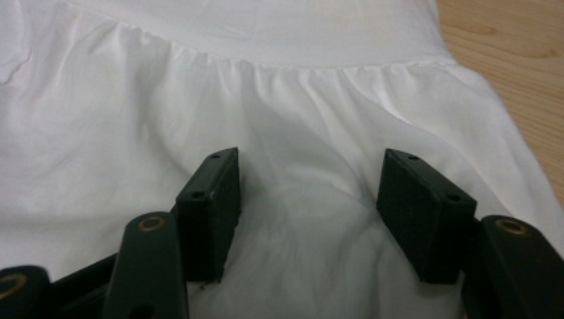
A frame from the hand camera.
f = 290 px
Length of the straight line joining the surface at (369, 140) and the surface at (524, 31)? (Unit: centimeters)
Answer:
Roughly 13.1 centimeters.
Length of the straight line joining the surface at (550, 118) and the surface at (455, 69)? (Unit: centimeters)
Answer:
Roughly 5.1 centimeters.
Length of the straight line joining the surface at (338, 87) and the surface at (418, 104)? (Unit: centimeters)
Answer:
Roughly 3.7 centimeters.
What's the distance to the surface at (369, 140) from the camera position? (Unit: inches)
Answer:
Approximately 4.7 inches.
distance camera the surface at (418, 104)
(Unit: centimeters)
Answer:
13.1 centimeters.
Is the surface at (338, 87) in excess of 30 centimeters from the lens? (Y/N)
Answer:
N
